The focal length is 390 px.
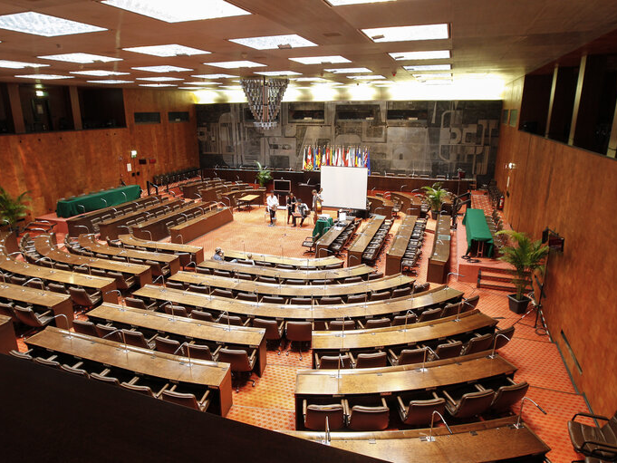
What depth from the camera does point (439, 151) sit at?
25791 millimetres

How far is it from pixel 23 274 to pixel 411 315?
34.3 feet

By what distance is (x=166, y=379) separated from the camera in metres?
6.15

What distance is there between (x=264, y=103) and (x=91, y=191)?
13.4m

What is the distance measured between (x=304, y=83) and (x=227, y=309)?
17.8 meters

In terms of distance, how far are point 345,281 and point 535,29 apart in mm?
7060

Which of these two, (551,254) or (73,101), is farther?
(73,101)

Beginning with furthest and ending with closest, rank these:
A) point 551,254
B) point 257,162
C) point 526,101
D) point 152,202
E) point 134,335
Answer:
1. point 257,162
2. point 152,202
3. point 526,101
4. point 551,254
5. point 134,335

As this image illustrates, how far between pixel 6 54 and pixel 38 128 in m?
13.5

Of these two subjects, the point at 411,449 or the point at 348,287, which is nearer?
the point at 411,449

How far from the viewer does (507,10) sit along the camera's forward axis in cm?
573

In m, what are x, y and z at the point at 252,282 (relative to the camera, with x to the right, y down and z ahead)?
(-1.52, 1.37, 10.41)

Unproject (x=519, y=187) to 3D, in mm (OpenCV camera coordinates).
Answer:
(7997, -1682, 14793)

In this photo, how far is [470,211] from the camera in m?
16.9

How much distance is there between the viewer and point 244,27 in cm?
652

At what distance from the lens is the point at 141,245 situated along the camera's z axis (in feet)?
45.6

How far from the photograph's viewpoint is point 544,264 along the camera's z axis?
1010cm

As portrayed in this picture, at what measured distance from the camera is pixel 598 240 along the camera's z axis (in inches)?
273

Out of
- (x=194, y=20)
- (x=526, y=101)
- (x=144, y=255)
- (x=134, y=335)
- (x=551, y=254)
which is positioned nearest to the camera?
(x=194, y=20)

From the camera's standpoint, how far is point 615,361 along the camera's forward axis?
580cm

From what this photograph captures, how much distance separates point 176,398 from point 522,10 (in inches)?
299

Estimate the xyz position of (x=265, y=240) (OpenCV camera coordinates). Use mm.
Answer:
(-1902, 405, 17173)
